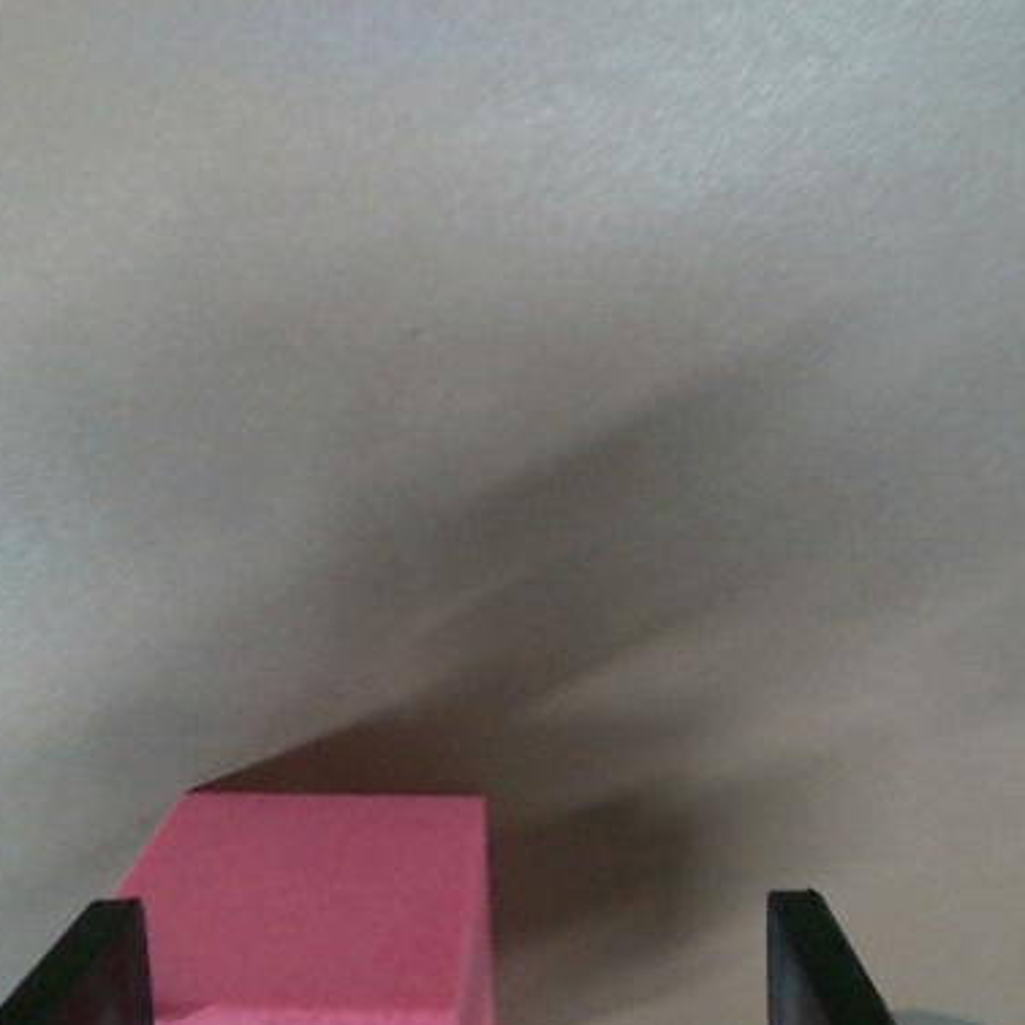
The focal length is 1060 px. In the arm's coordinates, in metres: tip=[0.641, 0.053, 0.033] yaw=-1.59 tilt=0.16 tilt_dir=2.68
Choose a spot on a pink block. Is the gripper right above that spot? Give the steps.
Pink block: pixel (322, 974)
Going straight down, the gripper lands at: (462, 906)
Error right in the image ≈ -0.019 m
Error up in the image ≈ -0.003 m
Image right, in the arm's axes = (cos(yaw), sin(yaw)) = (cos(-1.59), sin(-1.59)) = (-0.019, -1.000)
Image up, in the arm's axes = (-sin(yaw), cos(yaw)) = (1.000, -0.019)
Move = error right * image right + error up * image up = -0.019 * (-0.019, -1.000) + (-0.003) * (1.000, -0.019) = (-0.003, 0.019) m
Goal = tip + move = (0.641, 0.053) + (-0.003, 0.019) = (0.638, 0.072) m
Length of the move = sqrt((-0.003)^2 + 0.019^2) = 0.019 m
Lined up (within 0.02 m)? 0.019 < 0.02, so yes
